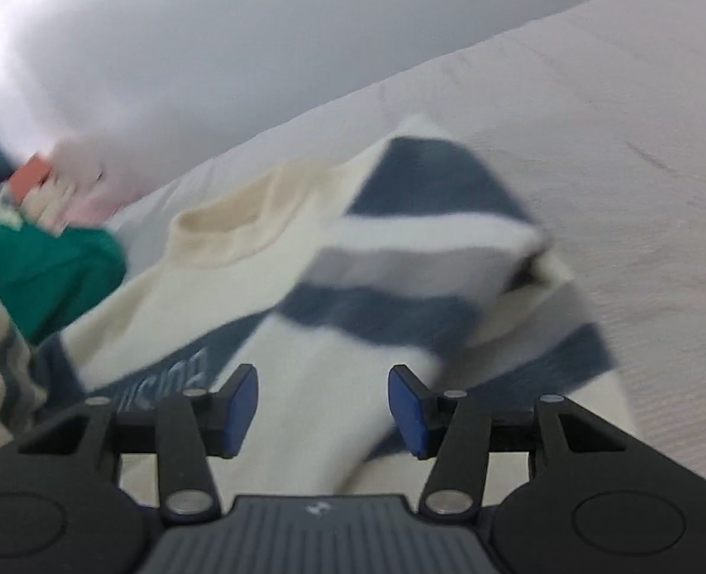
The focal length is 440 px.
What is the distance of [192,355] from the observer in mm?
342

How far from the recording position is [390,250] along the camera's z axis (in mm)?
282

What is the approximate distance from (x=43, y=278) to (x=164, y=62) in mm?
1273

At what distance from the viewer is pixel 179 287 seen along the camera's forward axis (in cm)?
43.1

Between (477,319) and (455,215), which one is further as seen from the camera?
(455,215)

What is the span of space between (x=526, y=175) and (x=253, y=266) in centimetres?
25.2

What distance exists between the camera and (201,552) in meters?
0.046

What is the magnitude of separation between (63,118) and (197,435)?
2.034 m

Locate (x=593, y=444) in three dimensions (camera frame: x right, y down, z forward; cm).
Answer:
(4.9, 3.2, 7.6)

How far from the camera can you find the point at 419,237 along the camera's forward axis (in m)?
0.273

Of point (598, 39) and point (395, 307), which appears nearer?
point (395, 307)

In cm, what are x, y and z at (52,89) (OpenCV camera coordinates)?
(-127.1, -84.1, 142.7)

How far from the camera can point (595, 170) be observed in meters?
0.295

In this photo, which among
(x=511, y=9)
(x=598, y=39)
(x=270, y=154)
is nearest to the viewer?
(x=598, y=39)

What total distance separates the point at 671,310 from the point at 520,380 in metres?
0.097

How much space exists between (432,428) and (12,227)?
0.684 meters

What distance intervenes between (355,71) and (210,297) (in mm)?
1309

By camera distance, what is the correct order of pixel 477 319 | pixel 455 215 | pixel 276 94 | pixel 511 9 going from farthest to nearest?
pixel 276 94 → pixel 511 9 → pixel 455 215 → pixel 477 319

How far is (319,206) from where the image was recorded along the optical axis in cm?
41.4

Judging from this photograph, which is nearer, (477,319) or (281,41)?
(477,319)

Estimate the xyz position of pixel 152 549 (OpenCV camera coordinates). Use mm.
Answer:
(-25, 35, 46)

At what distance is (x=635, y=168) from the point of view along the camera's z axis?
274 millimetres

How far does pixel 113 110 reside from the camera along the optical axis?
1507mm
